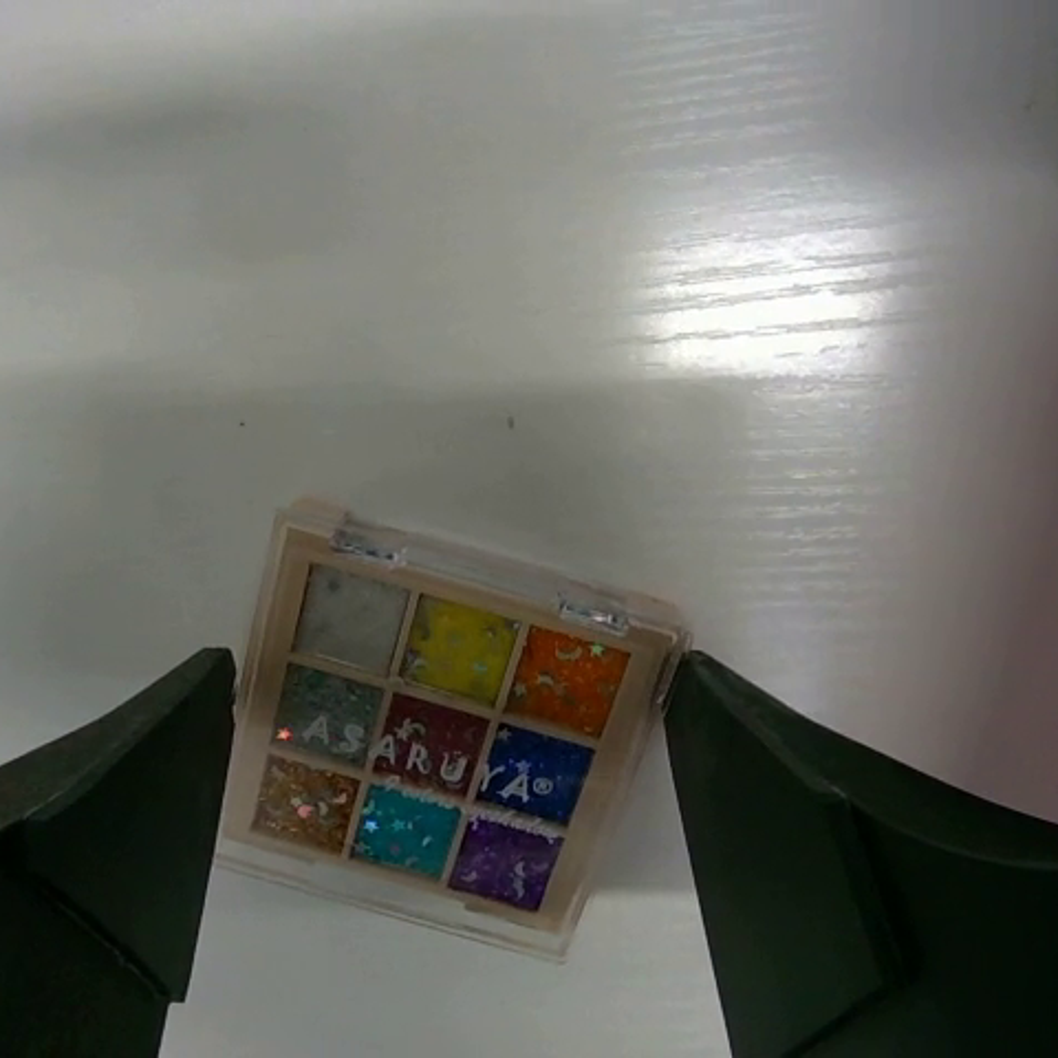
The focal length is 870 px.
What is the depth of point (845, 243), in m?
0.128
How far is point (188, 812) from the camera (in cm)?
11.8
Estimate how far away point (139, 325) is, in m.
0.141
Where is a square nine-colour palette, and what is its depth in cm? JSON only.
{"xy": [441, 728], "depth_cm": 14.4}
